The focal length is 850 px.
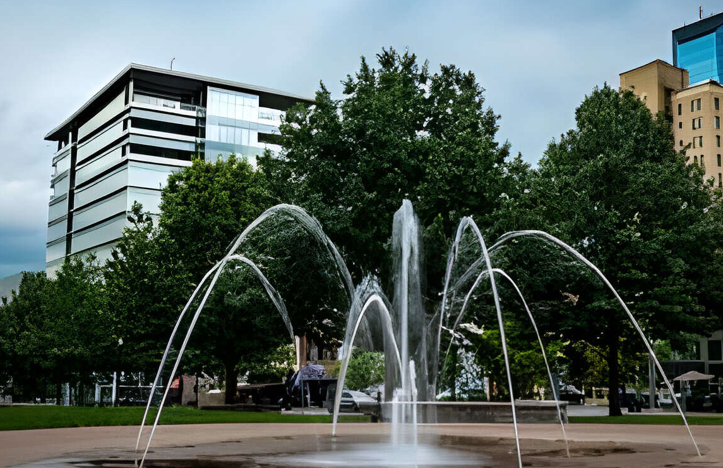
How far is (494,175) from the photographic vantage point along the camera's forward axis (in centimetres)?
3782

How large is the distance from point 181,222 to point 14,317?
27.6 metres

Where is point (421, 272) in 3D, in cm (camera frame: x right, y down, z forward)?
(206, 133, 2904)

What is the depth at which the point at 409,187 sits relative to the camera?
37.4 metres

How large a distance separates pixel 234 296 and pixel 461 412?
13311 mm

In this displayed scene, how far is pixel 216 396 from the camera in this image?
206ft

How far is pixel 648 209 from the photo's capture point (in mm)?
36740

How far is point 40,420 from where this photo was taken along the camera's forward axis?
29397 mm

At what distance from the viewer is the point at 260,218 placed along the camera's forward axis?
23.3 m

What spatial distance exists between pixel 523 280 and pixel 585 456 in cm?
1911

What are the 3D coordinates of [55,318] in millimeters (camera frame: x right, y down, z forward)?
(-21437, 5883, 60784)

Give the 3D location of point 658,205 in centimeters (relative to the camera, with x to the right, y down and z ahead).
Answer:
(1310, -123, 3678)

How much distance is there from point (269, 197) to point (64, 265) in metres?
35.1

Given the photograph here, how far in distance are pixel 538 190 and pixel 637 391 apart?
43.4 meters

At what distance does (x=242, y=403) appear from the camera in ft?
149

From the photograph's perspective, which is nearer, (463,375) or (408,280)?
(408,280)

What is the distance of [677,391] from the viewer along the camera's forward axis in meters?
70.1

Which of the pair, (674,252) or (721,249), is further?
(721,249)

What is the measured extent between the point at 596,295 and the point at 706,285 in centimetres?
1009

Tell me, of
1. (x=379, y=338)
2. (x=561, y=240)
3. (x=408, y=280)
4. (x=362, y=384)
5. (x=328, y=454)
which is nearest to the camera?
(x=328, y=454)

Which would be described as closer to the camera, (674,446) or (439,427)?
(674,446)

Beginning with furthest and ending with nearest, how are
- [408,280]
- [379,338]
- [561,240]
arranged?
[379,338], [561,240], [408,280]

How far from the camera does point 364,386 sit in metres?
60.9
